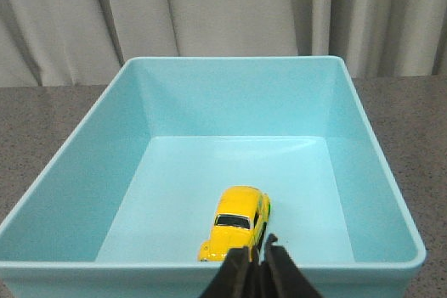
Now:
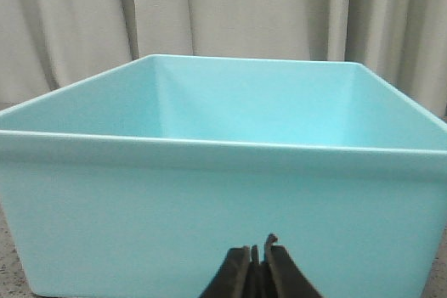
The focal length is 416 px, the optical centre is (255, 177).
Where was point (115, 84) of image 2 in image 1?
[99, 119]
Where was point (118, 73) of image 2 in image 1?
[101, 105]
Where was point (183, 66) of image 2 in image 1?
[164, 69]
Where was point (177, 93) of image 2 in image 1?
[160, 95]
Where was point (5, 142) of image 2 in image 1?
[16, 272]
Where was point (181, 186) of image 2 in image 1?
[172, 291]
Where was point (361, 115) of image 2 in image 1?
[341, 122]
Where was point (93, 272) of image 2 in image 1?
out of view
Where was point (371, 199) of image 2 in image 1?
[336, 293]
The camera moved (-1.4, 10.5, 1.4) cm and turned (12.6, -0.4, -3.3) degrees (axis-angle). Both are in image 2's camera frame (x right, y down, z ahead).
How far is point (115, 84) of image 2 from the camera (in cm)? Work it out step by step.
Match in image 1: (99, 119)
Lens distortion: small
Without the rotation = (99, 119) rotated by (-12.6, 0.4, 3.3) degrees = (105, 202)
Disparity in y = 202 − 84 = 118 px
Pixels from centre = 202 − 177 = 25 px
Depth = (focal length × move down − pixels from centre × move ahead) / disparity = (416 × 10.5 − 25 × 1.4) / 118 = (4368 − 35) / 118 = 4333 / 118 = 36.7 cm
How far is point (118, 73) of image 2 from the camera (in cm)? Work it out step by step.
Match in image 1: (101, 105)
Lens distortion: small
Without the rotation = (101, 105) rotated by (-12.6, 0.4, 3.3) degrees = (108, 189)
Disparity in y = 189 − 73 = 116 px
Pixels from centre = 189 − 177 = 12 px
Depth = (focal length × move down − pixels from centre × move ahead) / disparity = (416 × 10.5 − 12 × 1.4) / 116 = (4368 − 16.8) / 116 = 4351.2 / 116 = 37.5 cm
